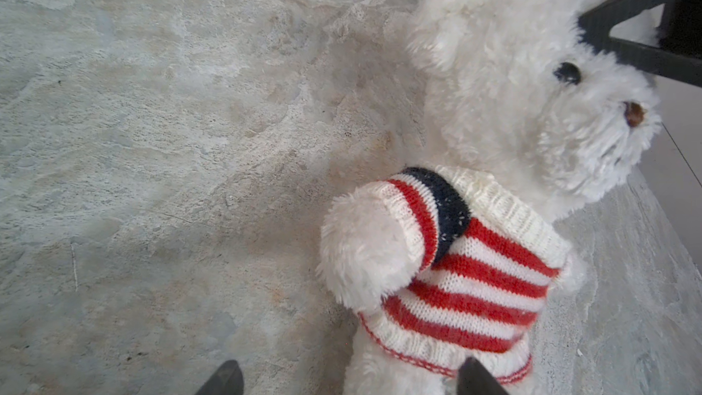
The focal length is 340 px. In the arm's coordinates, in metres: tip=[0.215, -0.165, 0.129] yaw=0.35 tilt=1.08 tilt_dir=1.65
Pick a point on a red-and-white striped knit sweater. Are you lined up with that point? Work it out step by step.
Red-and-white striped knit sweater: pixel (489, 253)
Going straight down, the gripper lands at: (242, 392)
Offset right in the image ≈ 0.091 m
Offset up in the image ≈ 0.053 m
Image right, in the arm's axes = (cos(yaw), sin(yaw)) = (cos(0.35), sin(0.35)) = (0.939, 0.343)
Image up, in the arm's axes = (-sin(yaw), cos(yaw)) = (-0.343, 0.939)
Move = offset right · image right + offset up · image up = 0.091 · (0.939, 0.343) + 0.053 · (-0.343, 0.939) = (0.067, 0.081) m
Goal = tip + move = (0.215, -0.165) + (0.067, 0.081) = (0.282, -0.084) m
Distance to move = √(0.067² + 0.081²) = 0.105 m
Lined up (within 0.02 m)? 0.105 ≥ 0.02, so no
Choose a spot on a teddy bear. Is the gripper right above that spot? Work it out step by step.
Teddy bear: pixel (445, 255)
Going straight down, the gripper lands at: (242, 392)
Offset right in the image ≈ 0.073 m
Offset up in the image ≈ 0.054 m
Image right, in the arm's axes = (cos(yaw), sin(yaw)) = (cos(0.35), sin(0.35)) = (0.939, 0.343)
Image up, in the arm's axes = (-sin(yaw), cos(yaw)) = (-0.343, 0.939)
Move = offset right · image right + offset up · image up = 0.073 · (0.939, 0.343) + 0.054 · (-0.343, 0.939) = (0.050, 0.076) m
Goal = tip + move = (0.215, -0.165) + (0.050, 0.076) = (0.265, -0.089) m
Distance to move = √(0.050² + 0.076²) = 0.091 m
Lined up (within 0.02 m)? 0.091 ≥ 0.02, so no
